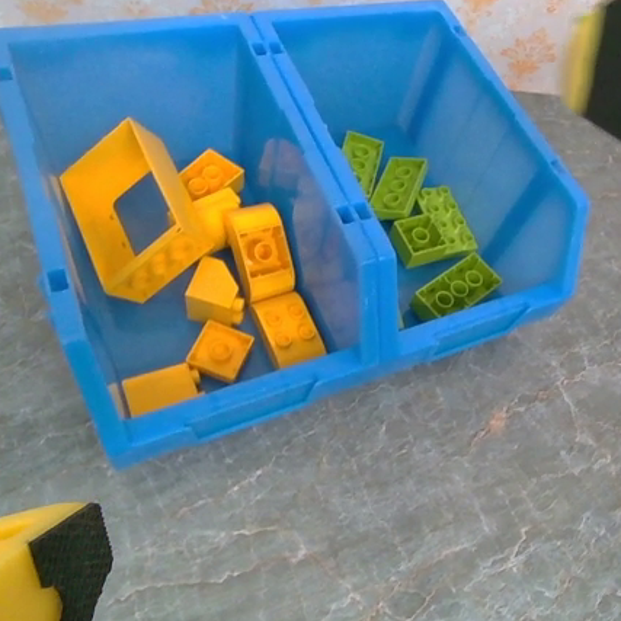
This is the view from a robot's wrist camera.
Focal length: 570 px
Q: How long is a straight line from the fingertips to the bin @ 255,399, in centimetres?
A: 22.5 centimetres.
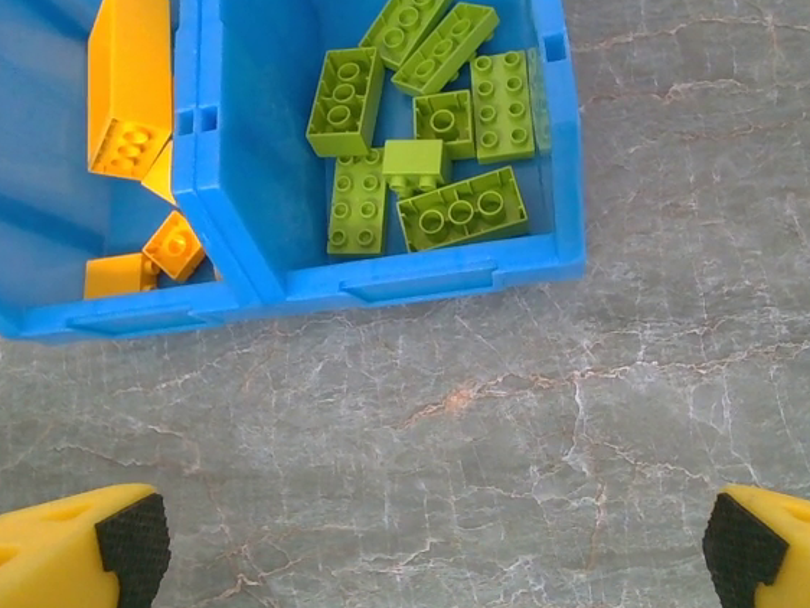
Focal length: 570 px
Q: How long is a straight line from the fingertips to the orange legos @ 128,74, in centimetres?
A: 32.3 centimetres.
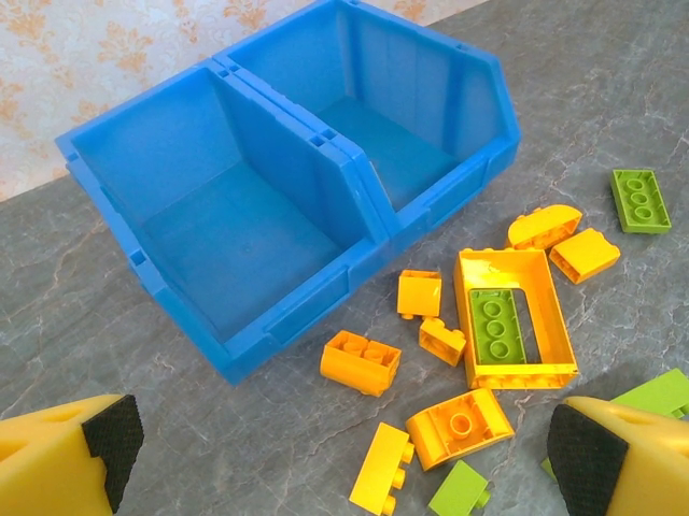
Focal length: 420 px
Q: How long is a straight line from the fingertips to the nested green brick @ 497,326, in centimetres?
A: 24.9 centimetres.
